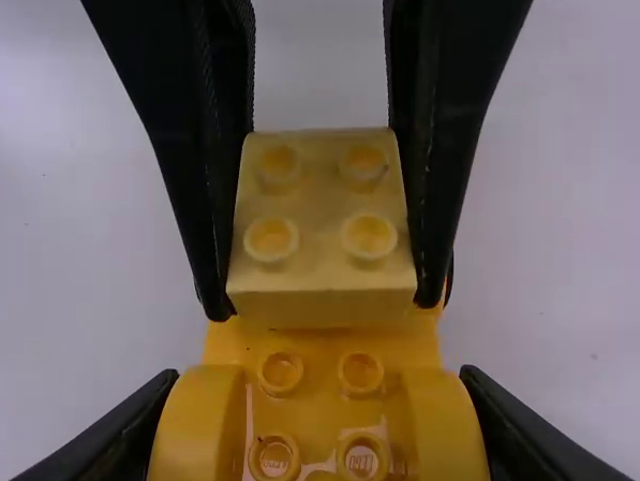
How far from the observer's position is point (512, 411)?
0.070 m

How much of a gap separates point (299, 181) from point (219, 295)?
0.028m

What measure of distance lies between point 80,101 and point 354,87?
114 millimetres

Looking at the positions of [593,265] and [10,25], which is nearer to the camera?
[593,265]

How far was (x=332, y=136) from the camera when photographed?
0.291 ft

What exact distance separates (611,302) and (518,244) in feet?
0.094

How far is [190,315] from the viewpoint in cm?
11.7

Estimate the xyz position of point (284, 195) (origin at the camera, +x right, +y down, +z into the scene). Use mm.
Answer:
(-7, -9, 86)

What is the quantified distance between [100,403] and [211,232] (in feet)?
0.206

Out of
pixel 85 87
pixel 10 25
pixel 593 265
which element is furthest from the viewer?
pixel 10 25

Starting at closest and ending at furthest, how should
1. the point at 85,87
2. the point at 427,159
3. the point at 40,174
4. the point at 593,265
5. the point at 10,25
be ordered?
the point at 427,159
the point at 593,265
the point at 40,174
the point at 85,87
the point at 10,25

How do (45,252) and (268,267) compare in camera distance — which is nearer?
(268,267)

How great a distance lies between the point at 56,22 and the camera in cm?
21.0

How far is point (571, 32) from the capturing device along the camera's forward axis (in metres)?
0.195

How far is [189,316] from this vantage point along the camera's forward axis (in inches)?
4.60

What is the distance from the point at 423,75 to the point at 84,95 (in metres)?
0.163

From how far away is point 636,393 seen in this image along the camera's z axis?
10.3 centimetres

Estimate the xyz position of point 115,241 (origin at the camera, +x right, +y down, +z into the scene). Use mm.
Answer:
(-65, 0, 132)

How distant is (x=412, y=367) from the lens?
86 millimetres

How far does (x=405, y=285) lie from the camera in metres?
0.078

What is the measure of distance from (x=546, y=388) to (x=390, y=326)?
0.046m

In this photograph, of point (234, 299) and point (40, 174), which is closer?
point (234, 299)

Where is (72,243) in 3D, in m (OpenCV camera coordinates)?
(-0.079, 0.001, 0.132)
